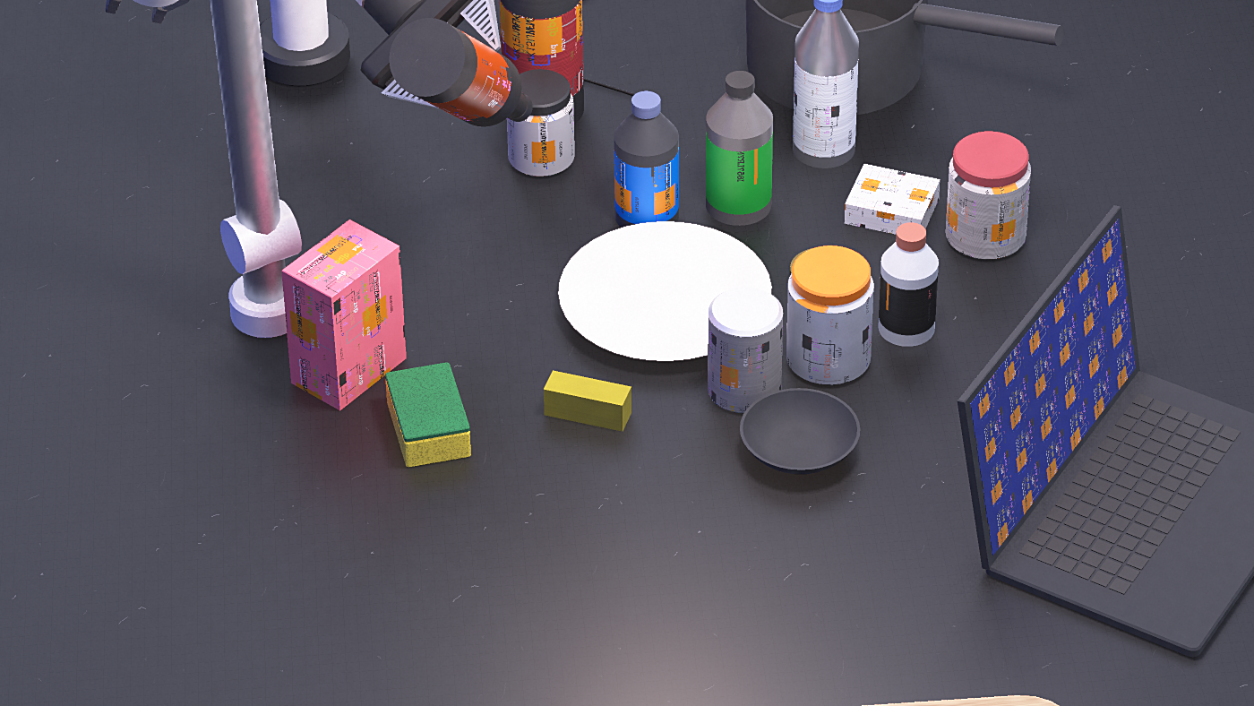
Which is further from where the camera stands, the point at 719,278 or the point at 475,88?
the point at 719,278

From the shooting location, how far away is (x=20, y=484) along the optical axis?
3947 millimetres

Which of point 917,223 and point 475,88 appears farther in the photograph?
point 917,223

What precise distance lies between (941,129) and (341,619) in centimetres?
95.8

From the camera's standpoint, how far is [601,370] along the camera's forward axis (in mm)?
4064

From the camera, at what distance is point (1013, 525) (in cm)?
385.6

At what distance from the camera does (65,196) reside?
14.039ft

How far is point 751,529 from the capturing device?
153.15 inches

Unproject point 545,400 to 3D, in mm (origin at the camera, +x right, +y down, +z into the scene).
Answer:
(-81, 48, 4001)

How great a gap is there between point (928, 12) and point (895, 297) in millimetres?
413

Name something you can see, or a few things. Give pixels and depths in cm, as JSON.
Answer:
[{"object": "jar", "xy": [829, 315], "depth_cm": 397.5}, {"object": "laptop", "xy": [1108, 465], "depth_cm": 393.3}]

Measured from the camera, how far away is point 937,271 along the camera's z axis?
4.046 m

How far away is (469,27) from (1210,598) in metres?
1.172

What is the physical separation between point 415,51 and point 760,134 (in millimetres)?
478

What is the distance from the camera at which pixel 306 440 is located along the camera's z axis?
3990 mm

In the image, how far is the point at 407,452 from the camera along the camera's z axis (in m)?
3.944

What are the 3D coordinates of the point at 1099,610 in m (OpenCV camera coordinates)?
(0.445, 0.243, 3.786)
